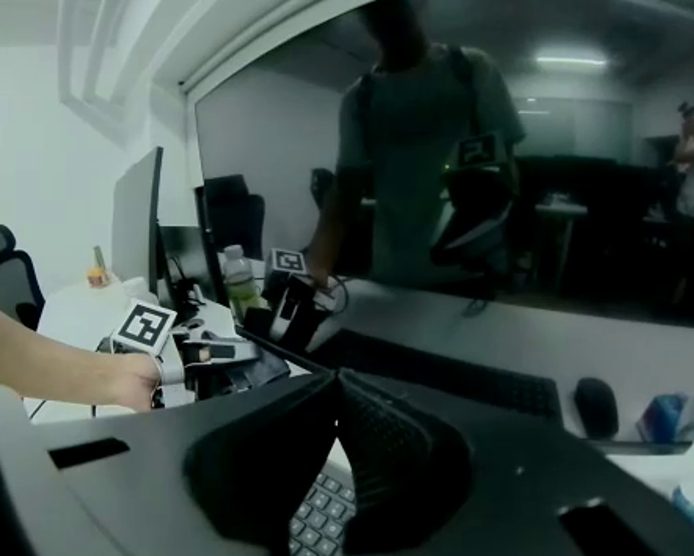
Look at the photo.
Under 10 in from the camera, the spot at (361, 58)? Yep.
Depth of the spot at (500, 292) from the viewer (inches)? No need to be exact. 5 in.
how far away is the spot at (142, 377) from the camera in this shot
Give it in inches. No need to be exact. 8 in.
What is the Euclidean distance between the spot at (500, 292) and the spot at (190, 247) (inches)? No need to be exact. 32 in.
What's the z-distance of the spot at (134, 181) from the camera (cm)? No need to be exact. 42 cm.
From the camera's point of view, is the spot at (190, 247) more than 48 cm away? Yep.
